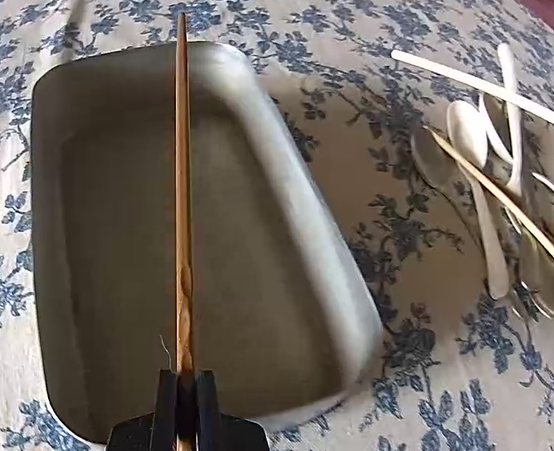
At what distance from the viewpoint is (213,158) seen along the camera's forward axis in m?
0.263

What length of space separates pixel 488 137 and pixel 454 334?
0.165 meters

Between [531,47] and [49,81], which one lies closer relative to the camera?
[49,81]

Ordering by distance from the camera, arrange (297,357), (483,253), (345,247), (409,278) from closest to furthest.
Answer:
(345,247)
(297,357)
(409,278)
(483,253)

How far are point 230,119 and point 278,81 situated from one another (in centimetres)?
6.8

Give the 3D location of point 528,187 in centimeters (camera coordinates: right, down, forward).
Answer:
(19.1, -3.3, 29.4)

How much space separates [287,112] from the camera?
30.3cm

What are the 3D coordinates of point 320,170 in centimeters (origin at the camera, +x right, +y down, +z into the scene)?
(2.8, -3.5, 27.6)

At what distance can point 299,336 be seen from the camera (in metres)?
0.209

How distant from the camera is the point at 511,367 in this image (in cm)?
22.0

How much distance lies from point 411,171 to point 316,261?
4.79 inches

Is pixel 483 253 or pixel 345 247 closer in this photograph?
pixel 345 247

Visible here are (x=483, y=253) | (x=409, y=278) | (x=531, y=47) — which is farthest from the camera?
(x=531, y=47)

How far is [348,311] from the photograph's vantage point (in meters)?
0.184

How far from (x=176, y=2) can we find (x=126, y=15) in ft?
0.168

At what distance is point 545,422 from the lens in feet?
0.667

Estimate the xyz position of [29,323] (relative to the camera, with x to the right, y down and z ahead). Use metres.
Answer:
(-0.120, 0.047, 0.187)

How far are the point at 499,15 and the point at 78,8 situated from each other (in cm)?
54.9

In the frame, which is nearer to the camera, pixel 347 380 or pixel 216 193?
pixel 347 380

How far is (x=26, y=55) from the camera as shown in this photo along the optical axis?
311 mm

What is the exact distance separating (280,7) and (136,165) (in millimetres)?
250

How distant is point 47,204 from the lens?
197mm

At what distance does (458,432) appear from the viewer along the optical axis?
0.194 meters
